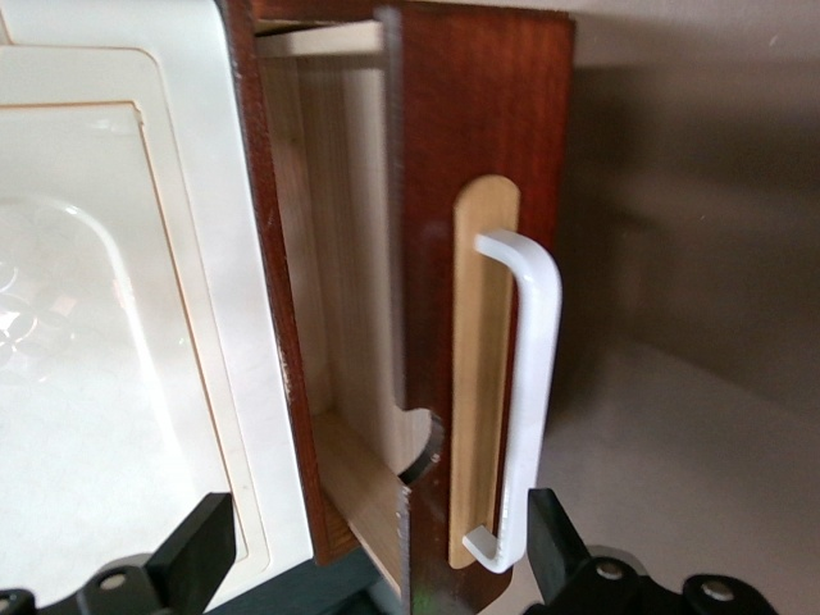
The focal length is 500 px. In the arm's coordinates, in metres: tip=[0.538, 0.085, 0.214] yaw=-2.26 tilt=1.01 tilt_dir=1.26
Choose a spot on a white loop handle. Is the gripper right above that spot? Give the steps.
White loop handle: pixel (525, 399)
Spot straight below the gripper: (523, 401)
Error right in the image ≈ 0.001 m
Error up in the image ≈ 0.002 m
Image right, in the arm's axes = (cos(yaw), sin(yaw)) = (cos(-2.26), sin(-2.26)) = (-0.636, -0.772)
Image up, in the arm's axes = (-sin(yaw), cos(yaw)) = (0.772, -0.636)
Move = error right * image right + error up * image up = 0.001 * (-0.636, -0.772) + 0.002 * (0.772, -0.636) = (0.001, -0.002) m
New position = tip + move = (0.538, 0.085) + (0.001, -0.002) = (0.539, 0.083) m
Length of the move = sqrt(0.001^2 + (-0.002)^2) = 0.002 m
Lined up (within 0.02 m)? 0.002 < 0.02, so yes
